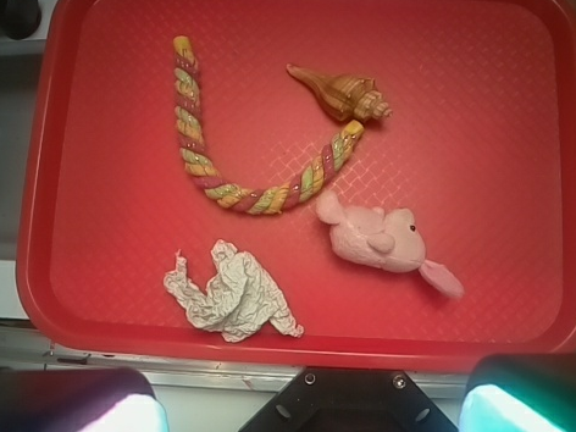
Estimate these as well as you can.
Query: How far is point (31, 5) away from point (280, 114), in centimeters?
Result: around 23.0 cm
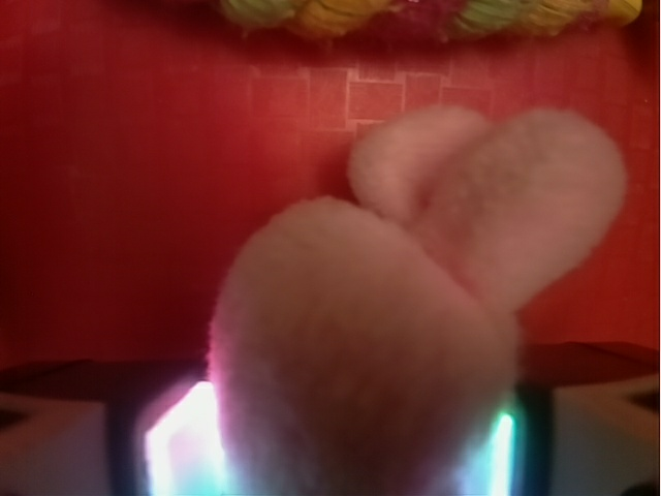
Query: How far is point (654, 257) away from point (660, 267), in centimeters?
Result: around 0.4 cm
